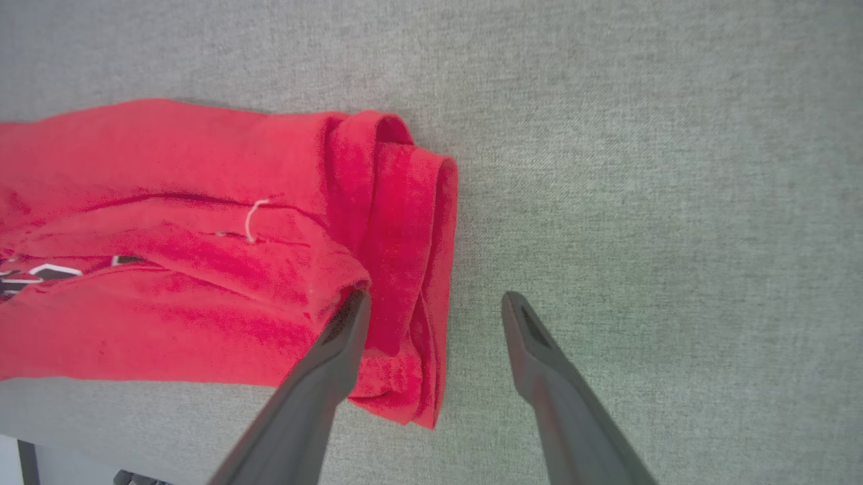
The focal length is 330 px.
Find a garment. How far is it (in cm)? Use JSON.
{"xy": [217, 214], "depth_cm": 12.4}
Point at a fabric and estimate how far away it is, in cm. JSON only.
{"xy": [645, 122], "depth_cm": 11.5}
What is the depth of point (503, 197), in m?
0.12
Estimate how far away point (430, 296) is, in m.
0.12
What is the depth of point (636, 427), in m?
0.12
